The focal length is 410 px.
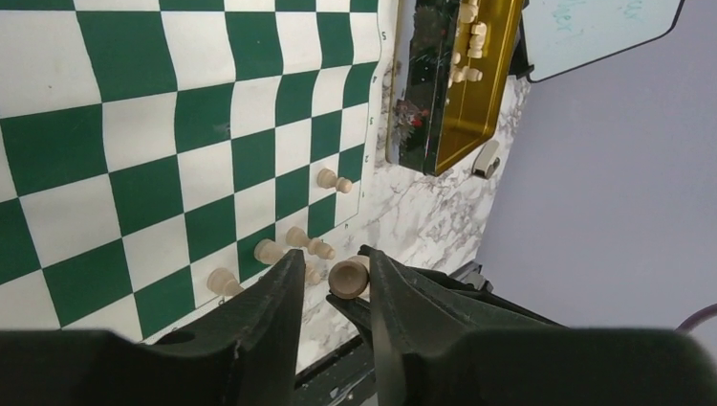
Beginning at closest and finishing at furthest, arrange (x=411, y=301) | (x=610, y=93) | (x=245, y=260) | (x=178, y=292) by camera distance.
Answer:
(x=411, y=301)
(x=178, y=292)
(x=245, y=260)
(x=610, y=93)

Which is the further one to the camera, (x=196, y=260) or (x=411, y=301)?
(x=196, y=260)

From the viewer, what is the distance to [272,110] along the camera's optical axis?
0.901 ft

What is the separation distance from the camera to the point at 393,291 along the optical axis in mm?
101

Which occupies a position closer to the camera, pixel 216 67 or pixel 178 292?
pixel 216 67

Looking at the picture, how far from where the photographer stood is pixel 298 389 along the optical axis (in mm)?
439

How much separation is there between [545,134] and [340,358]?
617 millimetres

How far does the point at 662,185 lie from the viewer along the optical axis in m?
0.74

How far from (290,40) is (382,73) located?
0.403ft

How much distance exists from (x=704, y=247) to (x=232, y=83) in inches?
33.23

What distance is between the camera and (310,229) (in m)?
0.36

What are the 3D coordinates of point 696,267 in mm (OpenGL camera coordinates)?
(599, -114, -730)

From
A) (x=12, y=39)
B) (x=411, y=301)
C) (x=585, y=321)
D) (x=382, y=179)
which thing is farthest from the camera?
(x=585, y=321)

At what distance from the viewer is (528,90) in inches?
31.86

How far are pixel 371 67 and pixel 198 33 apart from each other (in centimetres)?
16.5

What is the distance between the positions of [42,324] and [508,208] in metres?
0.84

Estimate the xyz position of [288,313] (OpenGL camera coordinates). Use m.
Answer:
(-0.018, -0.028, -0.104)

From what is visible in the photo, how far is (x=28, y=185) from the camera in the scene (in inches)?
6.80

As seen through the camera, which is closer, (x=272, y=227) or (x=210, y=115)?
(x=210, y=115)

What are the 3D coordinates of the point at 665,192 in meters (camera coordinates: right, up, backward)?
(0.553, 0.018, -0.742)

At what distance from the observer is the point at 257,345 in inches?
2.82

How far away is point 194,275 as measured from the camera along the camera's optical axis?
0.27 m

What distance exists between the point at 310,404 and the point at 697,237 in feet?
2.36
